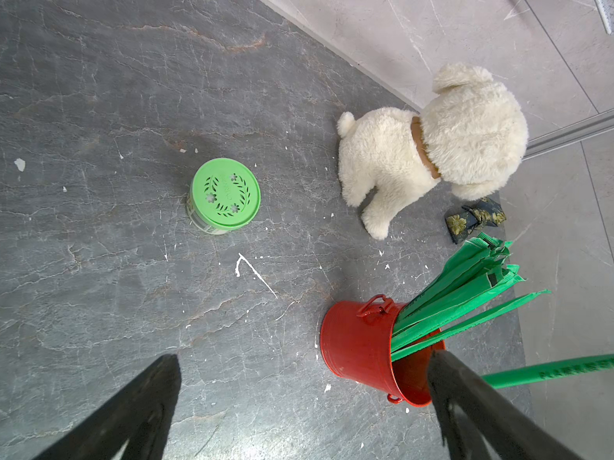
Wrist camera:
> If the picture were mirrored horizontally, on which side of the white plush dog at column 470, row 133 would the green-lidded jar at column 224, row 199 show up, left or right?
right
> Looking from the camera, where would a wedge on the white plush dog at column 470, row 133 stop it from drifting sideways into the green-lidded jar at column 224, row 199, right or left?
left
